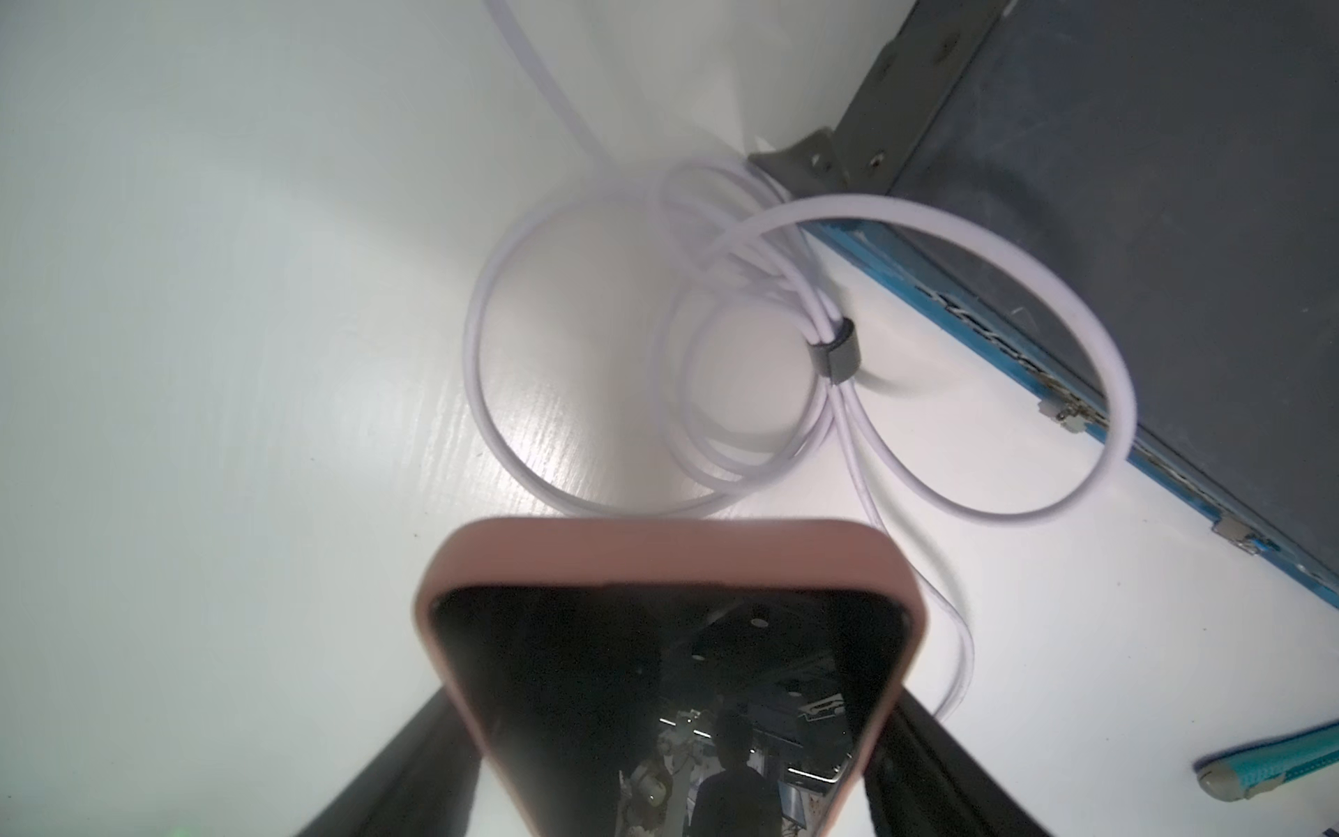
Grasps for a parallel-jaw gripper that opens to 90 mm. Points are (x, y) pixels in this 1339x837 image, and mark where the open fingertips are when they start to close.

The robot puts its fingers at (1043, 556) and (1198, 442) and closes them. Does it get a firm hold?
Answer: No

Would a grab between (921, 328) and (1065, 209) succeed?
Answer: Yes

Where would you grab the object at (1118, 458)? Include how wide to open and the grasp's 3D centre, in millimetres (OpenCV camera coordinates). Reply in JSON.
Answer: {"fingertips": [[983, 400], [1095, 306]], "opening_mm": 31, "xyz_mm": [90, -14, 114]}

